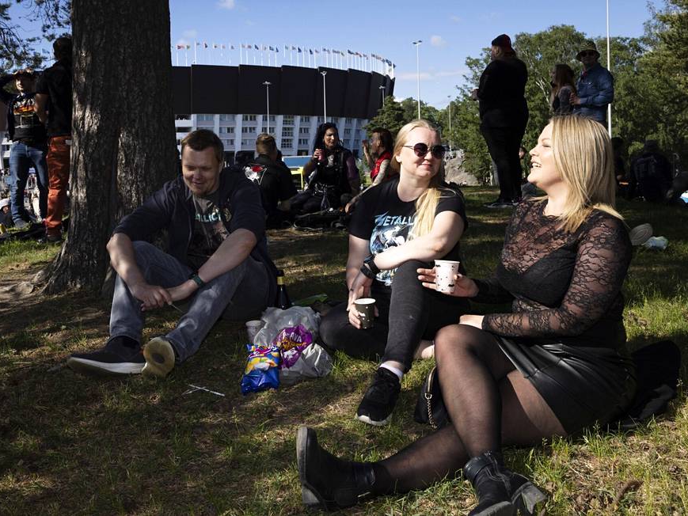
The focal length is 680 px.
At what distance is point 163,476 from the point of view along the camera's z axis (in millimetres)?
3248

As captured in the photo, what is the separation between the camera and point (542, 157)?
3168 mm

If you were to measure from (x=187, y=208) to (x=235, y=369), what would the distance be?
1.19m

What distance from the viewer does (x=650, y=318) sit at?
193 inches

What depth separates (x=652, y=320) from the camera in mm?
4862

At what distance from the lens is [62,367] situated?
15.2ft

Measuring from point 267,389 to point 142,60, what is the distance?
3342mm

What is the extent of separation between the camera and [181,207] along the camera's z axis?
189 inches

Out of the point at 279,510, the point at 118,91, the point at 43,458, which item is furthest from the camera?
the point at 118,91

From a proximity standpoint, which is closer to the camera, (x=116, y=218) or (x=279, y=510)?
(x=279, y=510)

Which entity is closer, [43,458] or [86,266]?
[43,458]

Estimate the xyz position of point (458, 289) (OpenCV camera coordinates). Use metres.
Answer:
(0.58, 0.16, 3.44)

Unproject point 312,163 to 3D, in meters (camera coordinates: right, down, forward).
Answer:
(-0.50, -1.48, 10.69)

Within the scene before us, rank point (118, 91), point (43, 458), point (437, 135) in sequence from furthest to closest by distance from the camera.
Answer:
point (118, 91)
point (437, 135)
point (43, 458)

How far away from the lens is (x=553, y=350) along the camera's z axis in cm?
300

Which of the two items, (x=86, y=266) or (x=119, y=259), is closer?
(x=119, y=259)

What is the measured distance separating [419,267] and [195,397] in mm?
1568

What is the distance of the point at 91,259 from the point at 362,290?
3.22 metres

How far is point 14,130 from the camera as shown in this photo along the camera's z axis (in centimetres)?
952

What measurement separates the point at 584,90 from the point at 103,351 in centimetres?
799

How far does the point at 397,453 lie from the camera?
2.81 m

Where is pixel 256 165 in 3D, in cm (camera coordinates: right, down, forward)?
(-131, -140, 1024)

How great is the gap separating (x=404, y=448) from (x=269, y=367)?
4.95ft
